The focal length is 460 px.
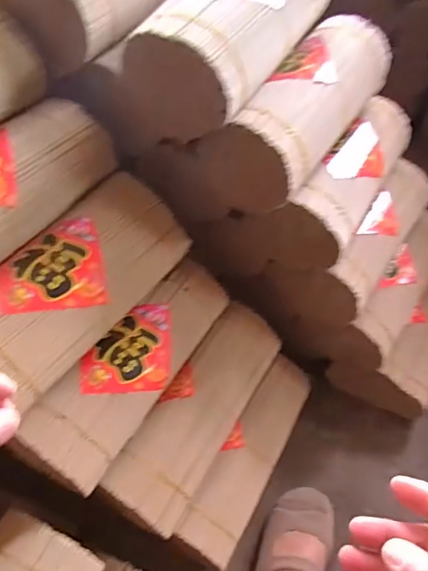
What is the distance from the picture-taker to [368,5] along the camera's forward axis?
115.7 centimetres

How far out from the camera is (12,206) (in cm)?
50.2

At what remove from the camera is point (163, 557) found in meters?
0.652

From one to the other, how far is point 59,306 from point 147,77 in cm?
28.4

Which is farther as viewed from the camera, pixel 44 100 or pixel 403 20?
pixel 403 20

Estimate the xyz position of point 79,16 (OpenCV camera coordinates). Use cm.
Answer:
(-15.0, -29.8, 52.0)

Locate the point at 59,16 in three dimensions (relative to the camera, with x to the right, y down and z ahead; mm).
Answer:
(-173, -300, 524)

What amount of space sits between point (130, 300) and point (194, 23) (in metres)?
0.315

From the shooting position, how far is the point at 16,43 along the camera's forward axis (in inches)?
20.69

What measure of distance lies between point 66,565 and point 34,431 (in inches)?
5.72

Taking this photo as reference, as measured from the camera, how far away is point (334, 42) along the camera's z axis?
0.652 metres

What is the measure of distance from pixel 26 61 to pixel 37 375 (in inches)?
13.94

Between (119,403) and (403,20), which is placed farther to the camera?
(403,20)

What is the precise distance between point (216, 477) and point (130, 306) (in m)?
0.268

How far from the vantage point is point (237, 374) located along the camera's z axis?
0.655 metres

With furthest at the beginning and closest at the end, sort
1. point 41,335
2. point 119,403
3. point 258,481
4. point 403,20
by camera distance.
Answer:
point 403,20 > point 258,481 > point 119,403 > point 41,335

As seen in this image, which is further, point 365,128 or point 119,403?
point 365,128

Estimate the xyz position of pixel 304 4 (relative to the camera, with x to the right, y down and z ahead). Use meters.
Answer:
(0.119, -0.369, 0.614)

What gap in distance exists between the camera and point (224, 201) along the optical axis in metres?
0.654

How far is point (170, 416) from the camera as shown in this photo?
59.6cm

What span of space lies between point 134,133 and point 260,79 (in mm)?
180

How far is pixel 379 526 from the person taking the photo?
27.5 centimetres

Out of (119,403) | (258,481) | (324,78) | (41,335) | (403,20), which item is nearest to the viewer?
(41,335)
